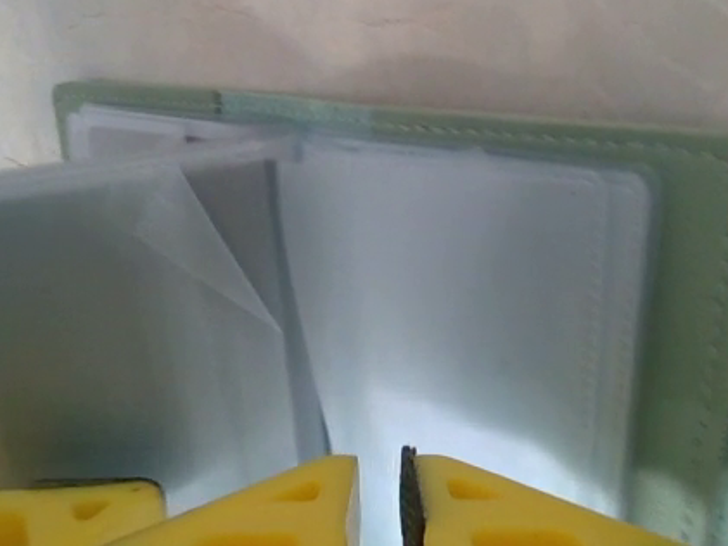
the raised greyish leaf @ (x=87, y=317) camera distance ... 115 millimetres
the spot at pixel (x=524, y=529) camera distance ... 70 millimetres
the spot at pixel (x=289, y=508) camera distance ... 74 millimetres
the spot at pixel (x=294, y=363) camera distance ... 143 millimetres
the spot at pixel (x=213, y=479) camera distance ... 135 millimetres
